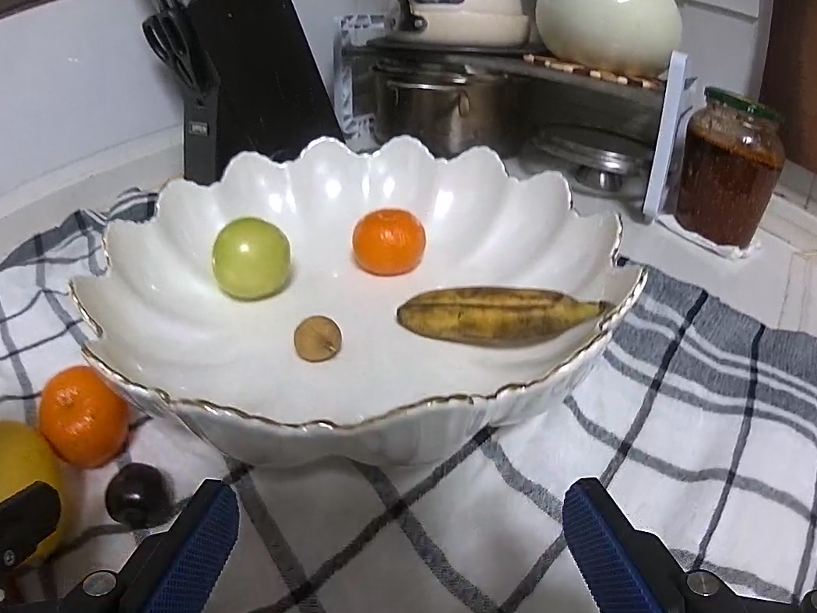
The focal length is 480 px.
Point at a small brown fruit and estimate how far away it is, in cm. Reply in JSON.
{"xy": [316, 338], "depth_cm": 23.7}
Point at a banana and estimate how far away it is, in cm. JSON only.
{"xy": [485, 317], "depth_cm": 22.7}
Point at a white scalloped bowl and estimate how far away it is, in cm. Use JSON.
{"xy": [204, 359], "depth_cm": 23.8}
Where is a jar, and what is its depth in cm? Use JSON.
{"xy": [732, 155], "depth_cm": 32.2}
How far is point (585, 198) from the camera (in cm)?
45.3
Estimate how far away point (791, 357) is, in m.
0.250
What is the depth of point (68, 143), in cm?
38.5
